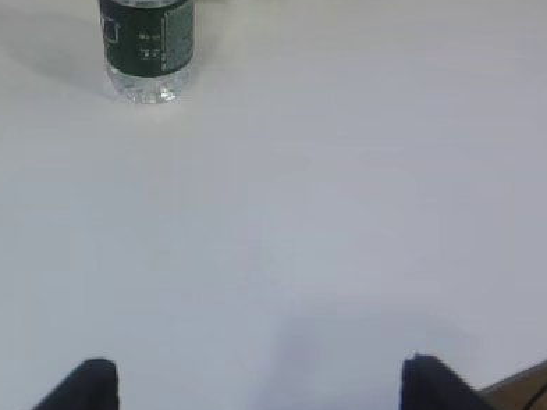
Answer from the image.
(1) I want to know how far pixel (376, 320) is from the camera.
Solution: 389 mm
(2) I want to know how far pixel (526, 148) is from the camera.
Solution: 481 mm
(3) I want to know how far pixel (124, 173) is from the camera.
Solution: 431 mm
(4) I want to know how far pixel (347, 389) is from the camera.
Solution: 362 mm
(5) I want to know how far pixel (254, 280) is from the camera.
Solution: 395 mm
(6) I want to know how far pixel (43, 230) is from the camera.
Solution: 400 mm
